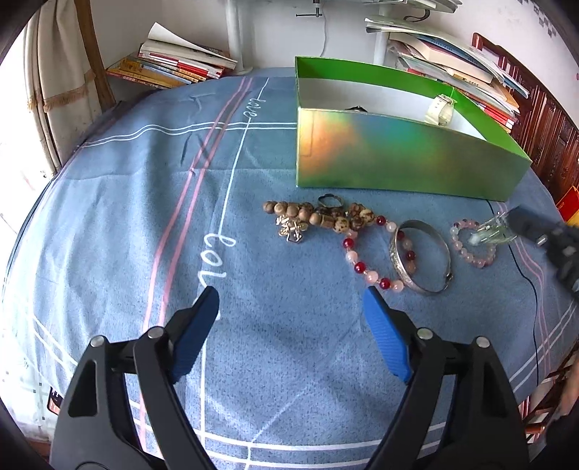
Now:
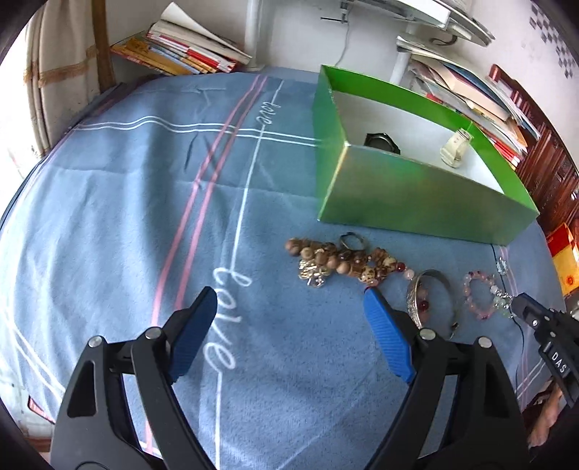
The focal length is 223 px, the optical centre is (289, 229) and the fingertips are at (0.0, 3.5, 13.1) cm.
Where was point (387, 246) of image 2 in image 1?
[367, 203]
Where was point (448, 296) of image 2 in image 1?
[438, 247]
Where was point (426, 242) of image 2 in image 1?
[410, 198]
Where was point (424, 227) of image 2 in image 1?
[407, 184]
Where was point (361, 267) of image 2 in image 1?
[334, 218]
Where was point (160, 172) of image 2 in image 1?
[160, 168]
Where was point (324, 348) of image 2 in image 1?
[304, 298]
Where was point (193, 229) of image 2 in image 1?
[188, 206]
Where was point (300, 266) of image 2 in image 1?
[277, 222]
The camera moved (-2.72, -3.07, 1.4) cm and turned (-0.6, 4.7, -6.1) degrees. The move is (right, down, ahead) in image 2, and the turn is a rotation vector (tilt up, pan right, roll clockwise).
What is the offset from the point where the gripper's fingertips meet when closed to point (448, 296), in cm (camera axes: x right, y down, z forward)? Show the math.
Same point in image 1: (438, 247)
Lens distortion: too large to triangulate
Depth ≈ 14.8 cm
Right of the camera ≈ 13.6 cm
Down from the camera ≈ 5.7 cm
Offset = (right, down, depth) - fingertips = (13.6, 5.7, 14.8) - (0.0, 3.5, 13.1) = (13.6, 2.2, 1.7) cm
Is that point where the fingertips would close? no
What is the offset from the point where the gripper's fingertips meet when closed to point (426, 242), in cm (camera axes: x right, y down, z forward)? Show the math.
Same point in image 1: (410, 198)
Lens distortion: too large to triangulate
Depth ≈ 17.6 cm
Right of the camera ≈ 12.5 cm
Down from the camera ≈ 1.2 cm
Offset = (right, down, depth) - fingertips = (12.5, 1.2, 17.6) - (0.0, 3.5, 13.1) = (12.5, -2.3, 4.5) cm
Is that point where the fingertips would close? no
